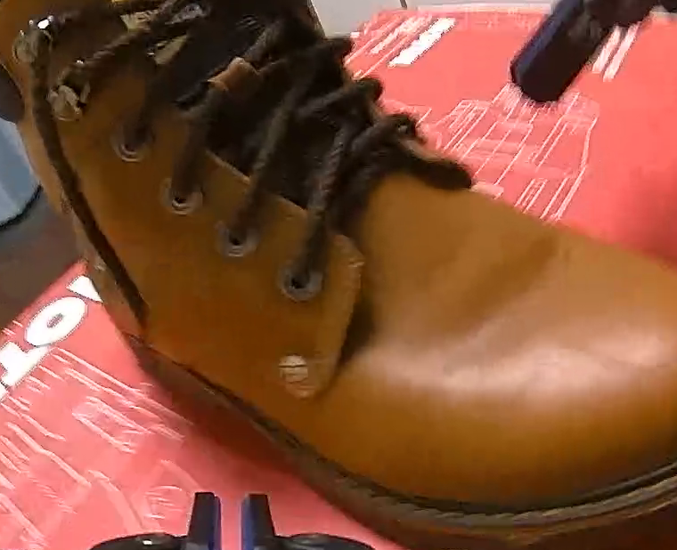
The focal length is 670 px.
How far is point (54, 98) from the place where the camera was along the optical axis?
0.548ft

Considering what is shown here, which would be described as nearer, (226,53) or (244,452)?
(226,53)

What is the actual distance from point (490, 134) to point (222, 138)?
0.225m

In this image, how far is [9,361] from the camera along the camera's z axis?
335 mm

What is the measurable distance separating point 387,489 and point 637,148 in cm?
23.5

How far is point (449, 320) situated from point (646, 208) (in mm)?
161

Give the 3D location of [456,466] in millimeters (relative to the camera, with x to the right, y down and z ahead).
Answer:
(32, 49, 166)

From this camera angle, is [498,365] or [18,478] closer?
[498,365]

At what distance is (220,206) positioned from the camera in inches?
7.07

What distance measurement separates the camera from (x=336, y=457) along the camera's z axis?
0.189m

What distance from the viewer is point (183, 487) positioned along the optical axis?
232 mm

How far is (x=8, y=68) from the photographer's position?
17.0 centimetres

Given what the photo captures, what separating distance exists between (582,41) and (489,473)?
0.163 m

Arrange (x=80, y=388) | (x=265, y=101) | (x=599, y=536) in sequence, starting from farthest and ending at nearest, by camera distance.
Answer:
1. (x=80, y=388)
2. (x=265, y=101)
3. (x=599, y=536)

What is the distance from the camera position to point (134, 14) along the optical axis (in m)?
0.170

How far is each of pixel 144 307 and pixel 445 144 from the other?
8.89 inches

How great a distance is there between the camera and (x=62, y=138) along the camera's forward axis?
0.573ft

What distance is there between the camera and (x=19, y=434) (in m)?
0.282

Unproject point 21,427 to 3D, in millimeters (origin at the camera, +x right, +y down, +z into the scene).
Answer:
(-151, 72, 287)

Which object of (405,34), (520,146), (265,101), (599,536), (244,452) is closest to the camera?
(599,536)

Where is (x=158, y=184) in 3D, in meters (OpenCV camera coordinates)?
(-0.050, -0.026, 0.180)

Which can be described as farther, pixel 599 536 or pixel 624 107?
pixel 624 107

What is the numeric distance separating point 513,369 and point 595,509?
0.043 m
